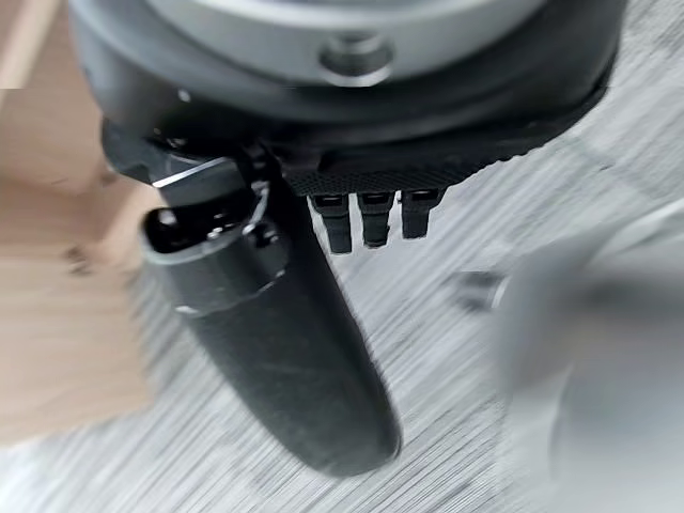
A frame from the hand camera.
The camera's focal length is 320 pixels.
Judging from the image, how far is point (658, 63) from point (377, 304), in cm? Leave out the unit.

54.7

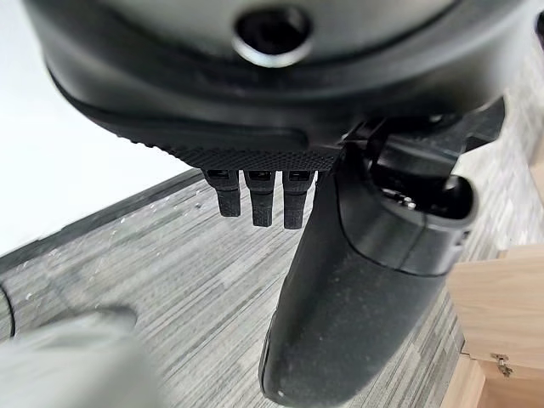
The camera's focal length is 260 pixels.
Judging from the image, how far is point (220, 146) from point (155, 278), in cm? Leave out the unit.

56.1

